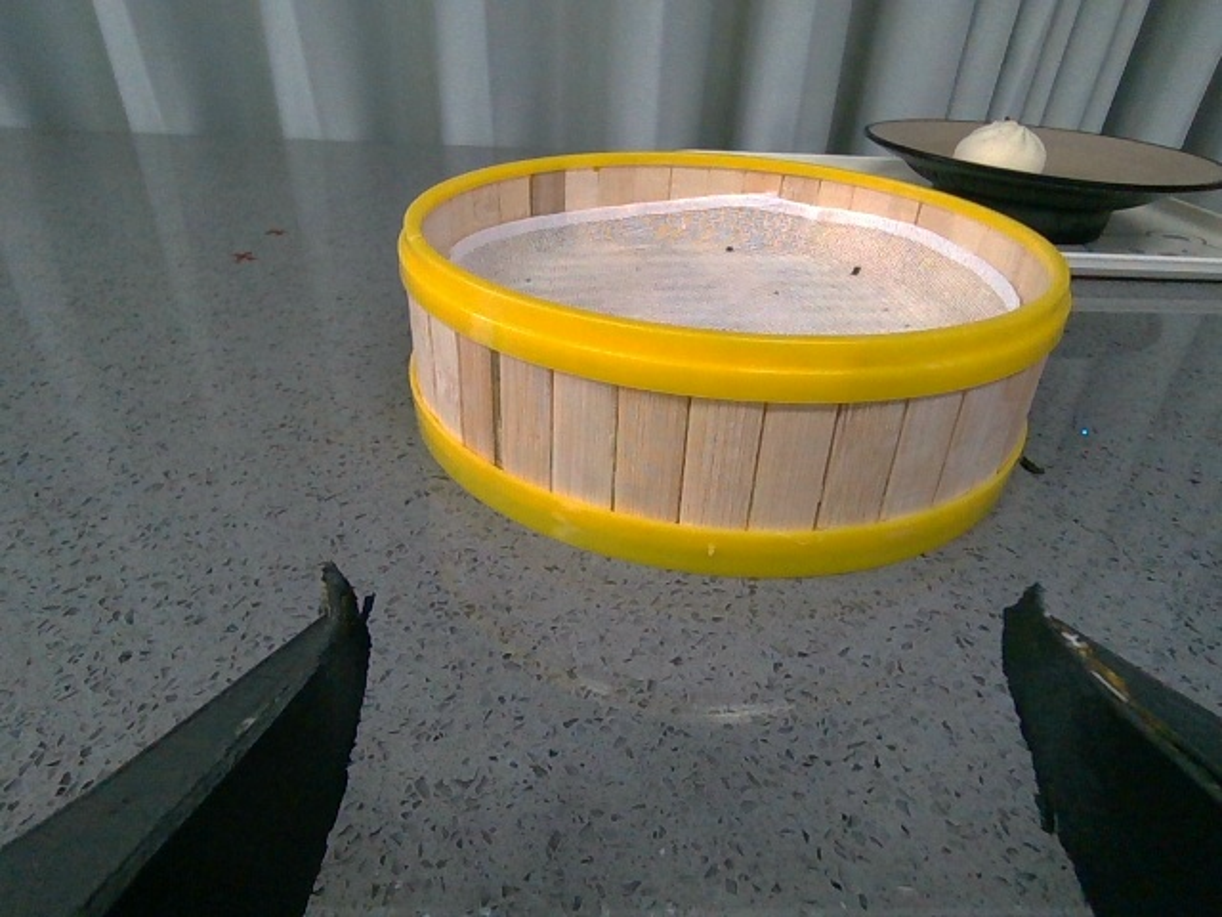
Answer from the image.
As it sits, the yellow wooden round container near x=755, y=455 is 65 millimetres tall.
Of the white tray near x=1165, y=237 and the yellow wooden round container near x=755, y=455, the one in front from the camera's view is the yellow wooden round container.
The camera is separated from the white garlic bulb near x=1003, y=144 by 440 millimetres.
